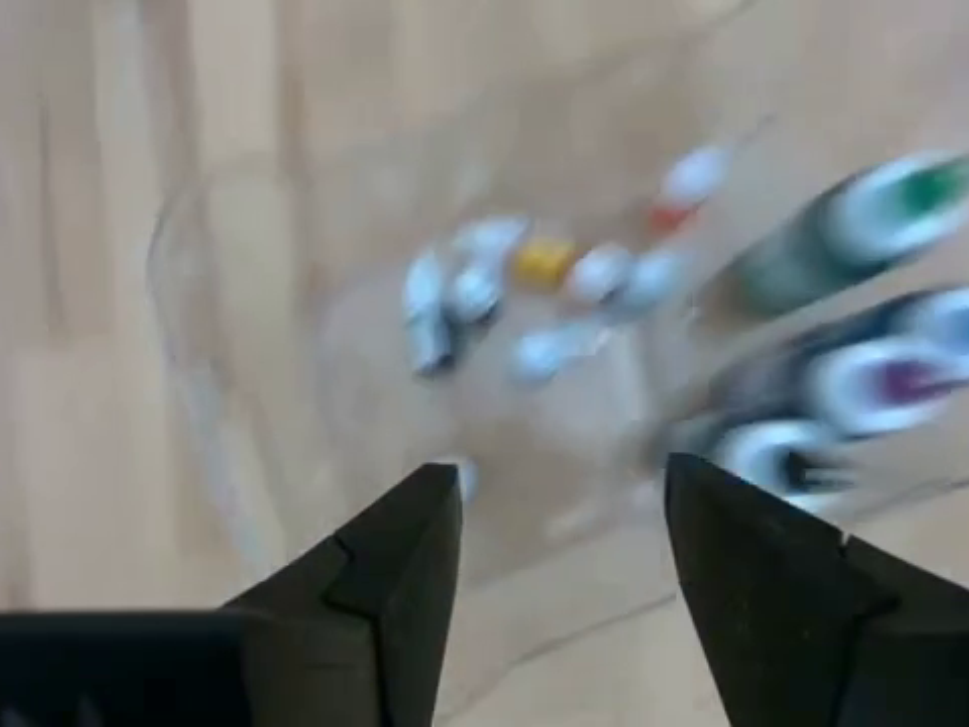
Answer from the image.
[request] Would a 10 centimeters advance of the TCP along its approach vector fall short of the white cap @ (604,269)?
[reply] yep
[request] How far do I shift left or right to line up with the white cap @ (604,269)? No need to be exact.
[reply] right: 3 centimeters
